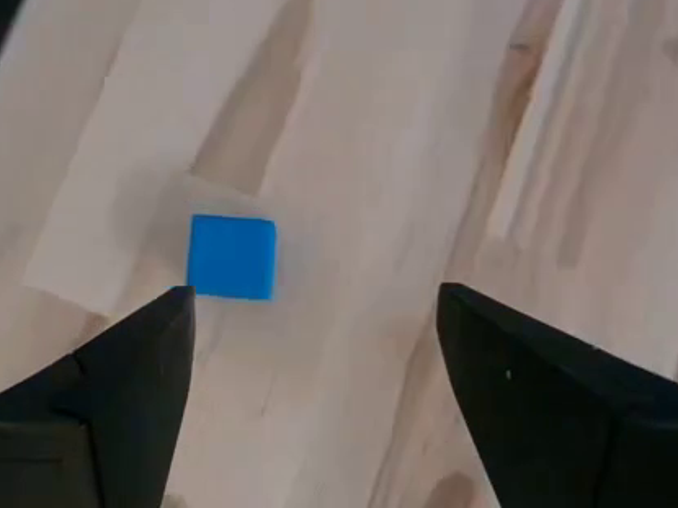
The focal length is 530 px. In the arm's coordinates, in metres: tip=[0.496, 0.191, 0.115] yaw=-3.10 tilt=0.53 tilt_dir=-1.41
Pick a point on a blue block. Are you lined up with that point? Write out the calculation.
Blue block: pixel (231, 257)
Going straight down, the gripper lands at: (315, 305)
Offset right in the picture ≈ -0.032 m
Offset up in the picture ≈ 0.017 m
Picture right, in the arm's axes = (cos(yaw), sin(yaw)) = (cos(-3.10), sin(-3.10)) = (-0.999, -0.042)
Picture up, in the arm's axes = (-sin(yaw), cos(yaw)) = (0.042, -0.999)
Move = offset right * picture right + offset up * picture up = -0.032 * (-0.999, -0.042) + 0.017 * (0.042, -0.999) = (0.033, -0.016) m
Goal = tip + move = (0.496, 0.191) + (0.033, -0.016) = (0.529, 0.175) m
Length of the move = sqrt(0.033^2 + (-0.016)^2) = 0.037 m
Lined up (within 0.02 m)? 0.037 >= 0.02, so no
